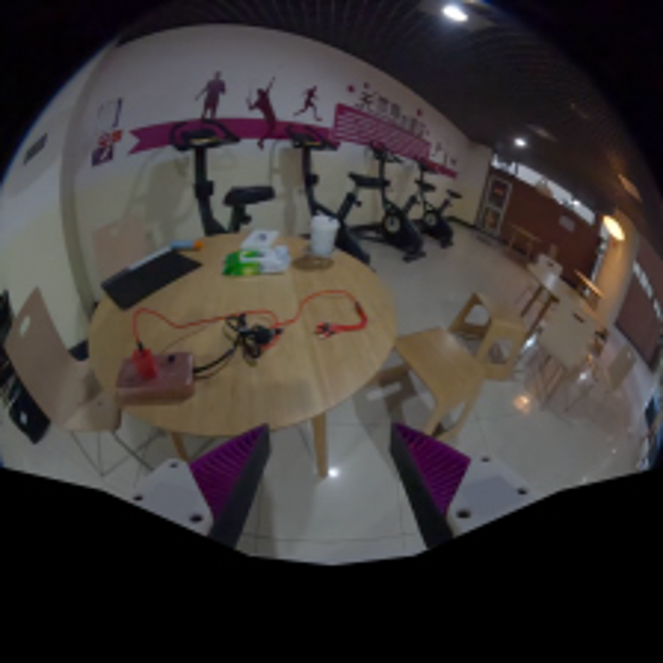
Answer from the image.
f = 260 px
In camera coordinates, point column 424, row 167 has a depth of 3.65m.
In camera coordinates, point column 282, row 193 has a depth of 2.45m.
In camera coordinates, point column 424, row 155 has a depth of 3.81m.
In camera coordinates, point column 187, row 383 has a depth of 0.37m.
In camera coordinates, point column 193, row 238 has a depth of 2.04m.
